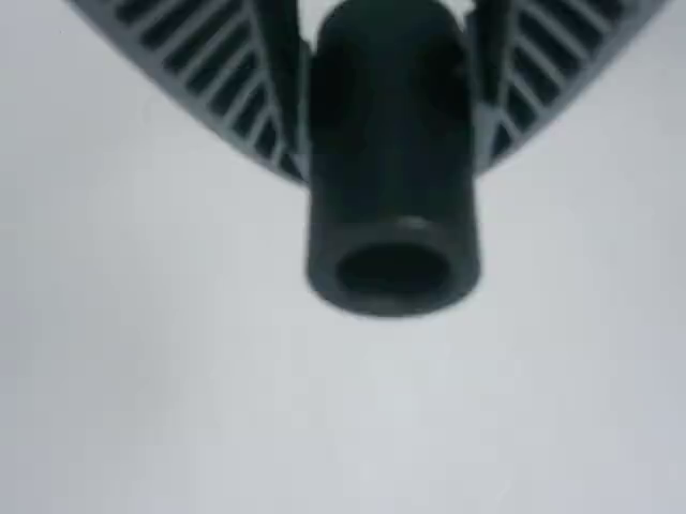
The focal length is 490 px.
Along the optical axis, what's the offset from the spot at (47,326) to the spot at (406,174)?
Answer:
-18.0 cm.
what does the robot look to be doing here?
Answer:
It seems to be picking up or moving a dark tubular part.
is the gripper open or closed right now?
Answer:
Closed on a part
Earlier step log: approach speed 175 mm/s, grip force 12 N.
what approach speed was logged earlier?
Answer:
175 mm/s
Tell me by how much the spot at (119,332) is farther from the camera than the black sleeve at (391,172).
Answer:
18.5 cm.
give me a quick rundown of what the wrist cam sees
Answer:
Two ribbed dark fingers come in from the top and hold a dark hollow cylinder between them, with its open end facing the camera. The background is a plain pale grey surface with nothing else on it. The image is a bit blurry.
